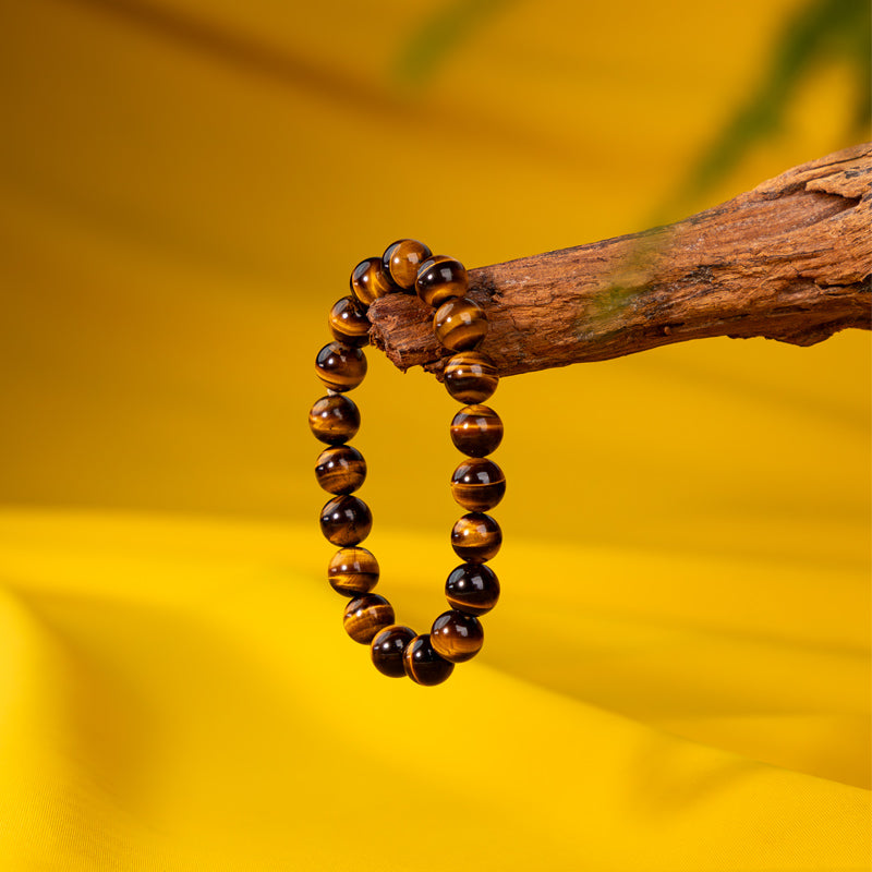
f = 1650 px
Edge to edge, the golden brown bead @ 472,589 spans 0.010 metres.
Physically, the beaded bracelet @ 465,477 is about 0.084 metres in length.
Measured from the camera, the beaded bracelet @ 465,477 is 0.305 metres away.
